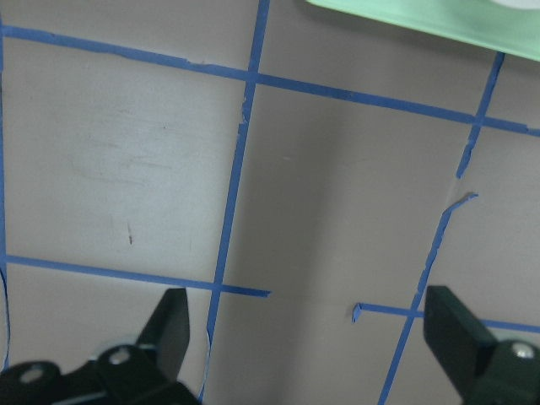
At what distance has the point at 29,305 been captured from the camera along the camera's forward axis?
1.494 ft

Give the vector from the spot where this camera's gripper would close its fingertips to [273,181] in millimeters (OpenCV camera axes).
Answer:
(-15, -59, 264)

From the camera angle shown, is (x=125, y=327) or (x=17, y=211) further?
(x=125, y=327)

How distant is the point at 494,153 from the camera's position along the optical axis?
1.398ft

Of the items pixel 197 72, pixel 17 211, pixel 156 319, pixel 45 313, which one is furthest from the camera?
pixel 45 313

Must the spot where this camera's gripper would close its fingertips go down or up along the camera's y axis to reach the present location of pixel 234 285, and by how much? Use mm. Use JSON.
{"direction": "down", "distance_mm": 60}

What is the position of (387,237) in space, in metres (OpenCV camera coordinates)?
(0.127, 0.042, 0.451)

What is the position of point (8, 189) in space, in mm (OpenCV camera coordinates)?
(-280, -12, 409)

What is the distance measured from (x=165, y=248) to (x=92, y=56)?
0.684 ft

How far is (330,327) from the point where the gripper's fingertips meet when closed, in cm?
35.1

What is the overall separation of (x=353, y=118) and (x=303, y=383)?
0.341 metres

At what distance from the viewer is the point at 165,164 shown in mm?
410

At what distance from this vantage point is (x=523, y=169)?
0.433 meters

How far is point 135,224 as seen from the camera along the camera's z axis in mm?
430

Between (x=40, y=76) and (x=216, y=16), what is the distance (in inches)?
7.00

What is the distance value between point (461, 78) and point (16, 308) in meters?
0.553

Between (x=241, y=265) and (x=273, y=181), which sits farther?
(x=241, y=265)

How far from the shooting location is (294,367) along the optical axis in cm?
50.2

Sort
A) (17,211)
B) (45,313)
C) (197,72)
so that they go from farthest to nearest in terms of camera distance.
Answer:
(45,313), (17,211), (197,72)

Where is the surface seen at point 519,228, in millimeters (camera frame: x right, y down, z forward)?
(281, 31, 456)

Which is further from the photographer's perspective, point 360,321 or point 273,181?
point 360,321

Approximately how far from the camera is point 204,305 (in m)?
0.467

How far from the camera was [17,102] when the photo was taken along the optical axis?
1.255ft

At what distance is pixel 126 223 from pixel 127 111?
0.120m

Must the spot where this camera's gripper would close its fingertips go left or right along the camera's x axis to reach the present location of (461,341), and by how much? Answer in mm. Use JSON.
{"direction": "right", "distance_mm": 42}

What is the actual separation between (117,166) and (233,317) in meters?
0.219

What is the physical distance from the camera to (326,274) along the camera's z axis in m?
0.463
